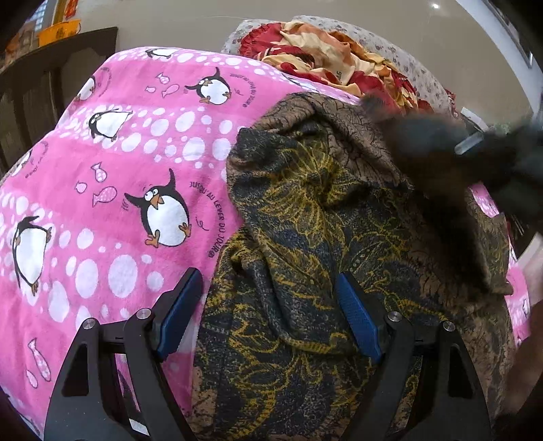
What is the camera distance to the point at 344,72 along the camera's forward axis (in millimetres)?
505

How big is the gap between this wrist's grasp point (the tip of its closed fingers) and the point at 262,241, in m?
0.028

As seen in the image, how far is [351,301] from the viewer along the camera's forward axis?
9.2cm

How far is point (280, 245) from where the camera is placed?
11.6cm

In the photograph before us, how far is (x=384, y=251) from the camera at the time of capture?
14.5 cm

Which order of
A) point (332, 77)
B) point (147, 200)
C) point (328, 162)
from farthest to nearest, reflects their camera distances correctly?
point (332, 77)
point (328, 162)
point (147, 200)

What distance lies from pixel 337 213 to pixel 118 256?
15.1cm

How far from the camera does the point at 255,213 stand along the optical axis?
12.7cm

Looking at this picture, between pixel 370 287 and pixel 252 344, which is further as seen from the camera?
pixel 370 287

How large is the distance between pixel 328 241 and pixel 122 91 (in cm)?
26.3

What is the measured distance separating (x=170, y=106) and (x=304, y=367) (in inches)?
9.15

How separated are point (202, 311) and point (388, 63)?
0.990 metres

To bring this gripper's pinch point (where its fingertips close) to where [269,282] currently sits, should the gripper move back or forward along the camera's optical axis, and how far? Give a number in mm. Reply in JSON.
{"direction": "back", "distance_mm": 25}

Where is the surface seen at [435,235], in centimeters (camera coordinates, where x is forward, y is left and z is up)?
(16.1, -17.0, -1.4)

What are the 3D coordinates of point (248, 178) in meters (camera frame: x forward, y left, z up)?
(0.141, 0.013, 0.030)

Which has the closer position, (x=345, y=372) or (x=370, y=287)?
(x=345, y=372)

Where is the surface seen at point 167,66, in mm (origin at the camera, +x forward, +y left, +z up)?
(172, 116, 180)

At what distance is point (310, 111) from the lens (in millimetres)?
170

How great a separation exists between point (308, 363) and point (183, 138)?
18.2 cm

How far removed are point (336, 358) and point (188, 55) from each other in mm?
322

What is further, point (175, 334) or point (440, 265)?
point (440, 265)

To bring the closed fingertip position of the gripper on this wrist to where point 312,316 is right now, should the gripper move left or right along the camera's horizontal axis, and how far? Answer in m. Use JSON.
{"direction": "right", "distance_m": 0.022}

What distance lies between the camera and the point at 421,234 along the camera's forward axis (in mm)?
161

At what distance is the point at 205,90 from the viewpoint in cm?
17.4

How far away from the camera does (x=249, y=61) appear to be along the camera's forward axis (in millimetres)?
199

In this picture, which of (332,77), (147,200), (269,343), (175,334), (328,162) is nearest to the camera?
(175,334)

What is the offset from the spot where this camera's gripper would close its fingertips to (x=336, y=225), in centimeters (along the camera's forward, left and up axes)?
(1.5, -5.0, 3.2)
